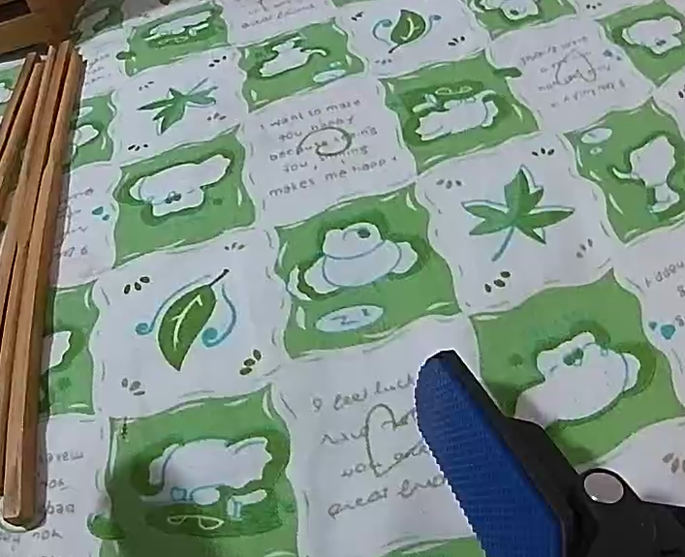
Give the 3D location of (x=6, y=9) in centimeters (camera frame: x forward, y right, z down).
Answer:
(22.6, -15.3, -12.6)

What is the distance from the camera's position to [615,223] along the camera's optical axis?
0.498 ft

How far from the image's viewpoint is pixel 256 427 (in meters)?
0.134

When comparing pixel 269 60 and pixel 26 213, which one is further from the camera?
pixel 269 60

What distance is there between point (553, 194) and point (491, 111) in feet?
0.122

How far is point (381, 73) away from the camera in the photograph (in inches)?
7.77

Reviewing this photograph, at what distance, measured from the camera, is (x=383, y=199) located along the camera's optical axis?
168mm

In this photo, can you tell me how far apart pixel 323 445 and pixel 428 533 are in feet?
0.103

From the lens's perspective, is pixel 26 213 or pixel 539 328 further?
pixel 26 213

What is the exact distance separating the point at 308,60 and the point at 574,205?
0.357 ft

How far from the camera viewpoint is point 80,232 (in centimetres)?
17.5

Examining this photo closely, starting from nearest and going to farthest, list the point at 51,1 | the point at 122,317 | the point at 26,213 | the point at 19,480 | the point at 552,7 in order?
1. the point at 19,480
2. the point at 122,317
3. the point at 26,213
4. the point at 552,7
5. the point at 51,1

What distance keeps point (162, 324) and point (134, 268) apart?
0.022 metres

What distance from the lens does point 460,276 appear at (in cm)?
15.0

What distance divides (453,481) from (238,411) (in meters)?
0.056

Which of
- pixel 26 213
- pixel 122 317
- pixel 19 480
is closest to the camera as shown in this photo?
pixel 19 480

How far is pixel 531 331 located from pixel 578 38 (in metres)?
0.120

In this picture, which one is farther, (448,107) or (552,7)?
(552,7)

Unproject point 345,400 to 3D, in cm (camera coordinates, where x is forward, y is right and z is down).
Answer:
(13.6, 0.1, 2.8)

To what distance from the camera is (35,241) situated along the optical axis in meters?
0.168

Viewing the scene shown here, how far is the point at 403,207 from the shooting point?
16.5 cm

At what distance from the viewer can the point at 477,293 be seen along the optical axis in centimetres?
14.7

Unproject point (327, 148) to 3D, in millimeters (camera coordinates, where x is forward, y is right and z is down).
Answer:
(180, -4, -39)
